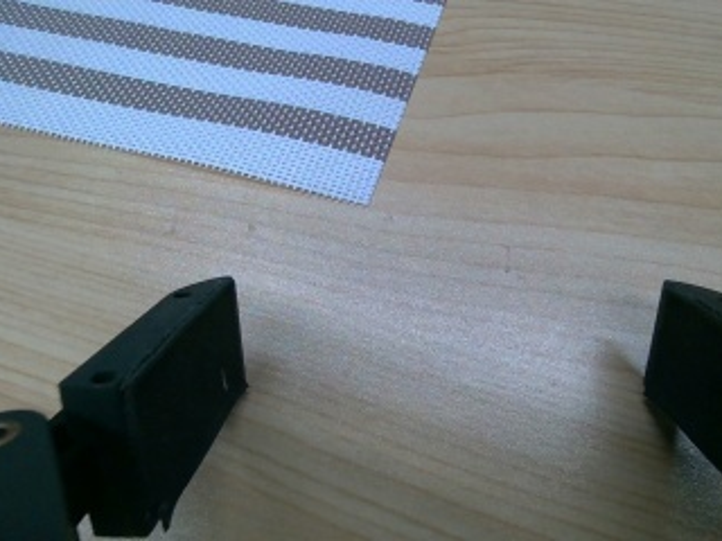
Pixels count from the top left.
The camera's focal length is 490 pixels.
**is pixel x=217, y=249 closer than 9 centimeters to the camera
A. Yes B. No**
B

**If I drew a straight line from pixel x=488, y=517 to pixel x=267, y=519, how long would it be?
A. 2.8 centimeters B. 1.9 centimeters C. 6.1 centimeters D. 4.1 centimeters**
D

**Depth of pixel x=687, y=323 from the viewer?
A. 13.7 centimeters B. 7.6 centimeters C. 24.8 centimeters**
B

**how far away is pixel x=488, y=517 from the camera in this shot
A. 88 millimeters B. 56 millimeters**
A

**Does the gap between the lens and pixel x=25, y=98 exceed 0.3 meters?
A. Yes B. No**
B

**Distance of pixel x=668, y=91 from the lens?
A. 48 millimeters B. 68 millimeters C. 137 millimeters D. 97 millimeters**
C

